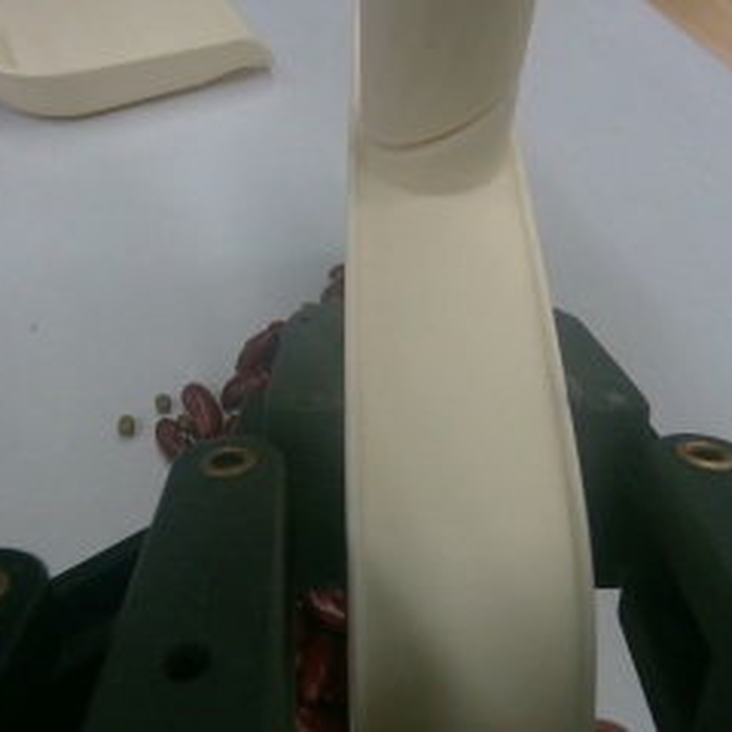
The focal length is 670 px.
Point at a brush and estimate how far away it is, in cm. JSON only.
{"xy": [443, 459], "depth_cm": 7.4}
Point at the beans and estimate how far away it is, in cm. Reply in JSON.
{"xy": [208, 413], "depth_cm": 17.2}
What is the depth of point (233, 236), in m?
0.21
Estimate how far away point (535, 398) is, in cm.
7.8
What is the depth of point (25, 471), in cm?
16.4
